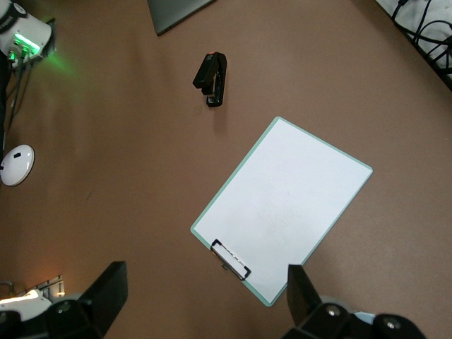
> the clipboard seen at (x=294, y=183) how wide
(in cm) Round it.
22cm
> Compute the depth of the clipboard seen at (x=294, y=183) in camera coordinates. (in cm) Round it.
53cm
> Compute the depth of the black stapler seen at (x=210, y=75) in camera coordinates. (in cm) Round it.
61cm
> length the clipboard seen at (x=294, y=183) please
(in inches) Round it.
12in
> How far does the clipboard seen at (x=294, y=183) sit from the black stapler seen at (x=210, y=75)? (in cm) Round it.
30cm
